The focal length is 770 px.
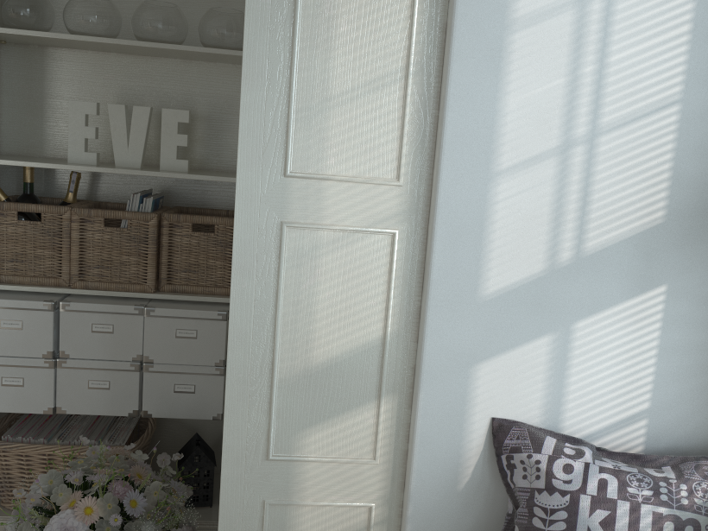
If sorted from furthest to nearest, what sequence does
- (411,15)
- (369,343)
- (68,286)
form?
(68,286) > (369,343) > (411,15)

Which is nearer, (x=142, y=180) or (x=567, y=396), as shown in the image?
(x=567, y=396)

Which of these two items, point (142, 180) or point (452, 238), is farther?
point (142, 180)

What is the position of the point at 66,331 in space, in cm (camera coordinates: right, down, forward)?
(-93, 22, 253)

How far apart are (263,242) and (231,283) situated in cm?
11

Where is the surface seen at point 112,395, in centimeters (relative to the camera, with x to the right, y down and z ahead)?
(-80, 43, 258)

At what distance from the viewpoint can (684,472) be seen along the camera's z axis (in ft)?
5.11

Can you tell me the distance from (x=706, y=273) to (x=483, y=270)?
19.3 inches

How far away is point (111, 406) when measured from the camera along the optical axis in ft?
8.47

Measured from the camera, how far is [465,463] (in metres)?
1.65

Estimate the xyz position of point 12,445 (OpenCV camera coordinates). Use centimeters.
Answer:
(-114, 60, 260)

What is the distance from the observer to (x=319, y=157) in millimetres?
1559

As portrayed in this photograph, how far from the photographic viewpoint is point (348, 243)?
5.22 ft

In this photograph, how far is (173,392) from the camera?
259cm

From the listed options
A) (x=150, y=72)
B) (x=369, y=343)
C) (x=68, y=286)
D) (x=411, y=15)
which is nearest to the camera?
(x=411, y=15)

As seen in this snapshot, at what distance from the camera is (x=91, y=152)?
2.61m

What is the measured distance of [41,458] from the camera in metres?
2.63

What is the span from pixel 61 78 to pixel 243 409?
5.62 ft

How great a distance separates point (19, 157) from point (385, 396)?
5.72 ft

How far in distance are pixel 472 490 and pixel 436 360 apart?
1.01 ft

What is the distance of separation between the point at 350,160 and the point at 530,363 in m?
0.57

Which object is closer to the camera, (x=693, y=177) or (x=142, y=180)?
(x=693, y=177)

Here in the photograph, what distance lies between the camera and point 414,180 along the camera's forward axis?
1.58 metres
